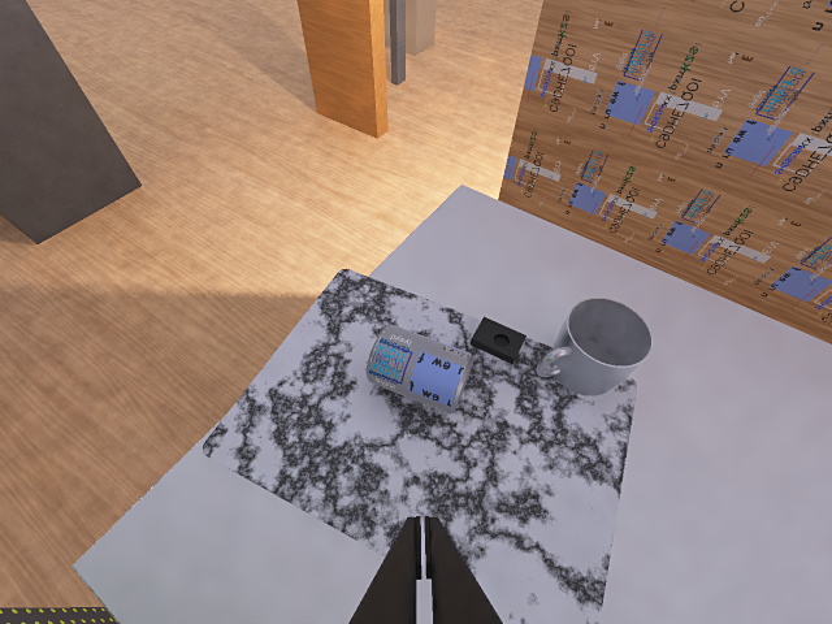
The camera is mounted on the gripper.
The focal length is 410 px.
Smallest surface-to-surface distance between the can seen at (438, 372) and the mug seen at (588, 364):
3 inches
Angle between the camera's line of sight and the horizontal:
54 deg
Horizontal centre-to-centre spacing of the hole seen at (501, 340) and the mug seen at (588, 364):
4 inches
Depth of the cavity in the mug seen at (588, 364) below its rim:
3 inches
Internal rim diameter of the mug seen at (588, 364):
4 inches
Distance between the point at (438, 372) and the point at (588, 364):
7 inches
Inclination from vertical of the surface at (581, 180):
0 deg
